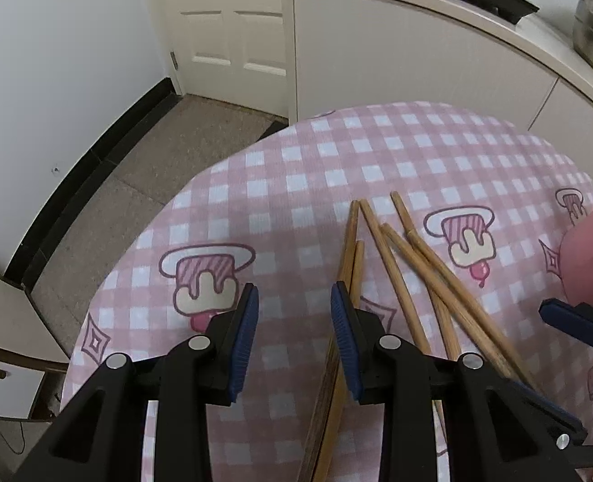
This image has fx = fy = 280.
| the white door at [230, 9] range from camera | 772mm |
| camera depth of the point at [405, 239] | 149mm |
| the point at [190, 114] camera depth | 1245mm |
